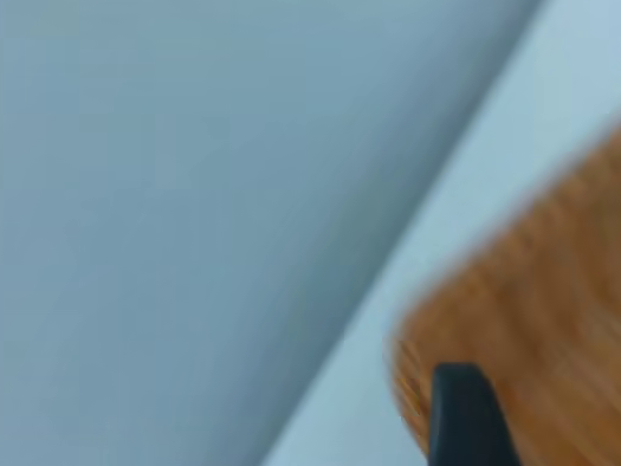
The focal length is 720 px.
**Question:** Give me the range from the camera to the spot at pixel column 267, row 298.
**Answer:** Maybe 0.659 metres.

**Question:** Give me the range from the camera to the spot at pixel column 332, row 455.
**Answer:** Maybe 0.660 metres.

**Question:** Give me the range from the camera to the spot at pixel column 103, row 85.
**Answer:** Maybe 0.481 metres.

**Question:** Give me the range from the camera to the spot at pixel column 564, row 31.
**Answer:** Maybe 0.780 metres.

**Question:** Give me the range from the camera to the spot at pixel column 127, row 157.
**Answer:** Maybe 0.509 metres.

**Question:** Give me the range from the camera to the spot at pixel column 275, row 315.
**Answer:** Maybe 0.673 metres.

